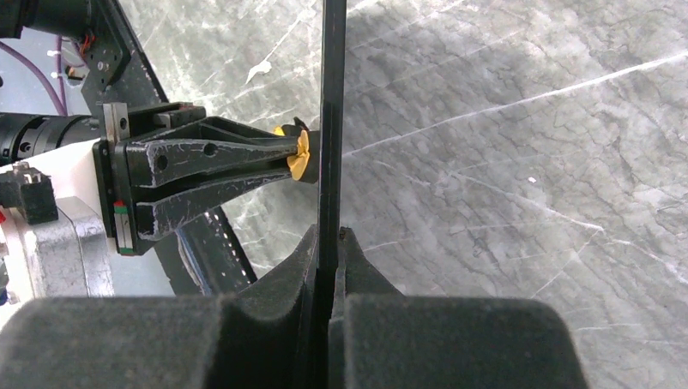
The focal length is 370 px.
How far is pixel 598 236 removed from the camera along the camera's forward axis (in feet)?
0.697

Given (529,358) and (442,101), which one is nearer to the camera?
(529,358)

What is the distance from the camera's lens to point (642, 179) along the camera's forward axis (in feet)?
0.654

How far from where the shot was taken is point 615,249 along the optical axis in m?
0.209

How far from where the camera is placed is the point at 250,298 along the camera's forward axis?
77 mm

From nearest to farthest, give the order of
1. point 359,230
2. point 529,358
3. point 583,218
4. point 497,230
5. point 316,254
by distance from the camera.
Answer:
point 529,358, point 316,254, point 583,218, point 497,230, point 359,230

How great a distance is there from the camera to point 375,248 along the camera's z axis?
0.952ft

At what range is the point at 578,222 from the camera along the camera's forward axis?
0.712 feet

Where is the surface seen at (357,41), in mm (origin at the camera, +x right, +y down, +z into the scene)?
(10, -117, 282)

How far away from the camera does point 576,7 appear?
20.7 cm

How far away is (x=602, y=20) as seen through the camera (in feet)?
0.662

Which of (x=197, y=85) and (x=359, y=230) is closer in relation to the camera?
(x=359, y=230)

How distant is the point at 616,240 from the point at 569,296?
43 mm

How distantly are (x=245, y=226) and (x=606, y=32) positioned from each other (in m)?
0.315

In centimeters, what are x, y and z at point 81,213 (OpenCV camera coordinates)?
(-10.0, 0.7, 14.1)

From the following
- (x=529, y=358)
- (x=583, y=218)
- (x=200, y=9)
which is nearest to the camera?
(x=529, y=358)

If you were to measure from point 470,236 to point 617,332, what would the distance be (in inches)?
3.81

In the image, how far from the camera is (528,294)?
23.5 cm

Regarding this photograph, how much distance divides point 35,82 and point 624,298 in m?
0.784

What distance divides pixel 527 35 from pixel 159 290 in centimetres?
45.1

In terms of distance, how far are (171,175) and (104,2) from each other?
15.72 inches

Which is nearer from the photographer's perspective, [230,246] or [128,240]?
[128,240]

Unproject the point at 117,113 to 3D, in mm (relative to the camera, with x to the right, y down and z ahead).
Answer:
(-108, -39, 176)
